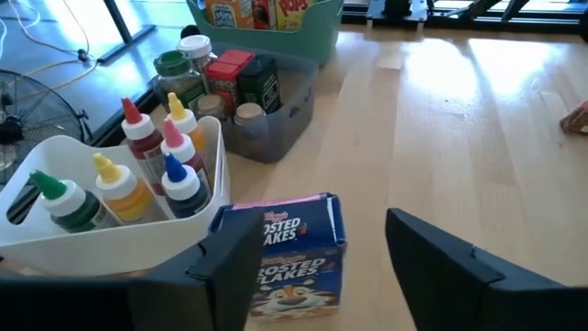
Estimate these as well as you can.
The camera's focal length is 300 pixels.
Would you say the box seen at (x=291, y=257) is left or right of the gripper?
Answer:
Looks like left.
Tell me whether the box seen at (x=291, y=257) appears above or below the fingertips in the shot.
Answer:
The box seen at (x=291, y=257) appears below the fingertips in the shot.
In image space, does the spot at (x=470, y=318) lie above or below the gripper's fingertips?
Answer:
The spot at (x=470, y=318) appears below the gripper's fingertips in the photo.
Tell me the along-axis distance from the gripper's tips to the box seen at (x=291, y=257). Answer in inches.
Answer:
2 in along the approach axis.
